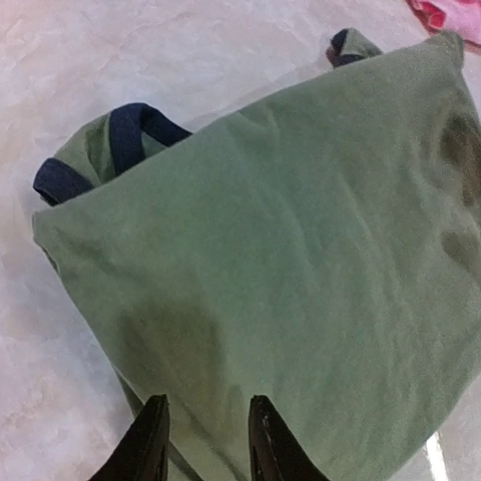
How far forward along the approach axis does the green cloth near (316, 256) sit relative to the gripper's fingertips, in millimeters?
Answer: 82 mm
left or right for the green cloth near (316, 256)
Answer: right
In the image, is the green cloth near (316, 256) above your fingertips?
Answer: yes
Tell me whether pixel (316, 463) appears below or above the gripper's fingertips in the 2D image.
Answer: below
